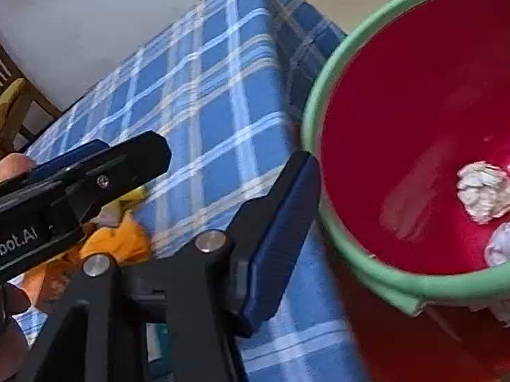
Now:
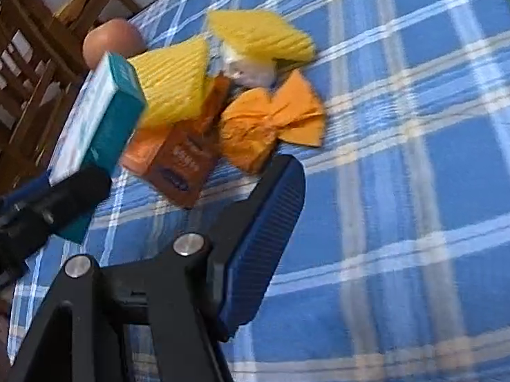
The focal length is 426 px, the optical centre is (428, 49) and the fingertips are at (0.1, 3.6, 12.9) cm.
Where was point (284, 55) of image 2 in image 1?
[122, 196]
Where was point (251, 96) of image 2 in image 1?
[99, 236]
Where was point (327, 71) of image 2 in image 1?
[154, 208]
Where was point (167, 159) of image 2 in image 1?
[48, 292]
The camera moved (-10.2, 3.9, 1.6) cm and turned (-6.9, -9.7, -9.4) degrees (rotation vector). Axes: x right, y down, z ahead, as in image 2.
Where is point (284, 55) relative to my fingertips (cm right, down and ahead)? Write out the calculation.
Same point in image 1: (122, 196)
Lens distortion: too large to triangulate
Estimated depth ≈ 26.3 cm
Right of the camera ≈ -9.3 cm
Down from the camera ≈ 0.4 cm
From the fingertips = (right, down, depth) - fingertips = (-9.3, 0.4, 26.3) - (0.1, 3.6, 12.9) = (-9.4, -3.2, 13.4) cm
If I closed now, would that point be between the fingertips? no
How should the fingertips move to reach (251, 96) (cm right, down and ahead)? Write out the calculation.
Same point in image 1: (99, 236)
Lens distortion: too large to triangulate
Estimated depth ≈ 24.8 cm
Right of the camera ≈ -11.0 cm
Down from the camera ≈ 2.9 cm
From the fingertips = (right, down, depth) - fingertips = (-11.0, 2.9, 24.8) - (0.1, 3.6, 12.9) = (-11.1, -0.7, 11.9) cm
If I closed now, would that point be between the fingertips? no
